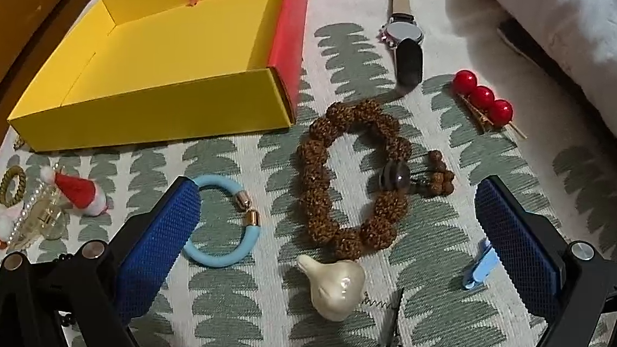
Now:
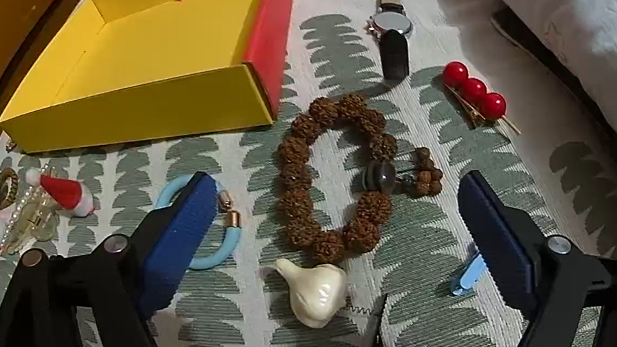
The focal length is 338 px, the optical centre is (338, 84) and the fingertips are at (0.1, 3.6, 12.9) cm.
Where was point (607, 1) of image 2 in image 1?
[608, 14]
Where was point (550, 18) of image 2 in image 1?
[555, 30]
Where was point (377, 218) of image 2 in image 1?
[393, 216]
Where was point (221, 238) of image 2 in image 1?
[240, 236]
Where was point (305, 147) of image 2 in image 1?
[323, 149]
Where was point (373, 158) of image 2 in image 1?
[389, 160]
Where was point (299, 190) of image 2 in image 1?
[318, 190]
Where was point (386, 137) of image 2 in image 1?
[401, 140]
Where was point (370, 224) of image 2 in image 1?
[387, 222]
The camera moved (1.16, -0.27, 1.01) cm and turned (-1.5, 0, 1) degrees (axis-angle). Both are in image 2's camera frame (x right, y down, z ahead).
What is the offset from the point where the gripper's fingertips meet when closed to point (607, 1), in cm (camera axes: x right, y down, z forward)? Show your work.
Same point in image 1: (608, 14)
Lens distortion: too large to triangulate
Depth ~ 15.9 cm
Right of the camera ~ 17.1 cm
Down from the camera ~ -5.3 cm
Offset = (right, down, depth) - fingertips = (17.1, -5.3, 15.9) - (0.1, 3.6, 12.9) = (17.0, -8.9, 3.0) cm
Between the fingers? no
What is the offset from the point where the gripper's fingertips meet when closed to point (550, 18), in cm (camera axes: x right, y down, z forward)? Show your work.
Same point in image 1: (555, 30)
Lens distortion: too large to triangulate
Depth ~ 20.1 cm
Right of the camera ~ 15.0 cm
Down from the camera ~ -4.7 cm
Offset = (right, down, depth) - fingertips = (15.0, -4.7, 20.1) - (0.1, 3.6, 12.9) = (14.9, -8.3, 7.2) cm
Between the fingers? no
